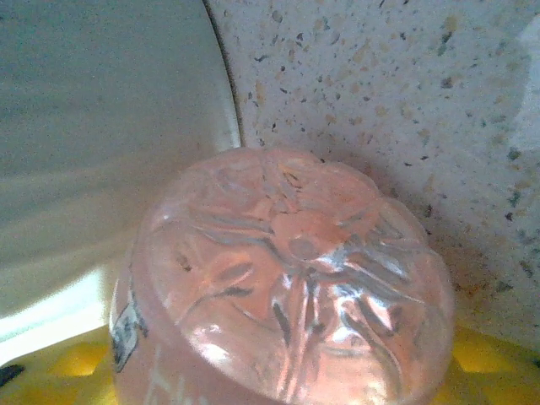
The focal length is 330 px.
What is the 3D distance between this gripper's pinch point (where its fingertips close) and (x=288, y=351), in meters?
0.032

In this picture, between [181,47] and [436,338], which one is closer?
[436,338]

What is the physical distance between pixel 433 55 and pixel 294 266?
5.2cm

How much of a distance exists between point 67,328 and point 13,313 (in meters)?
0.016

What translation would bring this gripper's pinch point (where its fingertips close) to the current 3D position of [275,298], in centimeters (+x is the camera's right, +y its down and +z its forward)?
(-0.1, -1.6, -2.7)

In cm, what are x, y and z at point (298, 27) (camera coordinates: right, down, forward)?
(0.7, -4.9, 9.0)

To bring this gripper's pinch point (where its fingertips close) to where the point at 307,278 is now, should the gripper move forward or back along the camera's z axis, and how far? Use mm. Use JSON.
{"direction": "back", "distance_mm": 25}

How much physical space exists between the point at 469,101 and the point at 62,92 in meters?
0.091

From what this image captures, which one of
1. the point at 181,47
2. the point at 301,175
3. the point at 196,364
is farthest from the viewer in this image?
the point at 181,47

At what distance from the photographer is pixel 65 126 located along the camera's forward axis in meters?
0.079

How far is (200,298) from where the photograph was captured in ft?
0.213

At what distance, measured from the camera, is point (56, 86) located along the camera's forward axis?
7.8 cm

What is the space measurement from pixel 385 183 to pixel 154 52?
7.6cm

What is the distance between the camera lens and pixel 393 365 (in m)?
0.063

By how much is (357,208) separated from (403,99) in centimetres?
2.7

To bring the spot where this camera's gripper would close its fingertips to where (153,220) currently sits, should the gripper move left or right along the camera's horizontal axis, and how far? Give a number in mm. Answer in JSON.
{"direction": "left", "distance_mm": 28}

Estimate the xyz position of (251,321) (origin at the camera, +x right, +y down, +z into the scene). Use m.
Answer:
(-0.004, 0.022, 0.064)

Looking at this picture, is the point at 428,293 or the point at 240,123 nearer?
the point at 428,293

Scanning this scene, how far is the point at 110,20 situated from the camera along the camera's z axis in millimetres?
89

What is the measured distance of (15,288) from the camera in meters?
0.078

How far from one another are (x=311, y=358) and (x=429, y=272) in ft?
0.101

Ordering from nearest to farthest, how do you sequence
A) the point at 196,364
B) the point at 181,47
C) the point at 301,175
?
the point at 196,364 < the point at 301,175 < the point at 181,47

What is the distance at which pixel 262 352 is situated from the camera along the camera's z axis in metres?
0.061

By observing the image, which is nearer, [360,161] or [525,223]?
[525,223]

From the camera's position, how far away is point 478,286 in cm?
7.4

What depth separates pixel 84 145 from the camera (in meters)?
0.082

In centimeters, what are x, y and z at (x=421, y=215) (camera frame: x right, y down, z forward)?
(3.6, 0.2, 7.9)
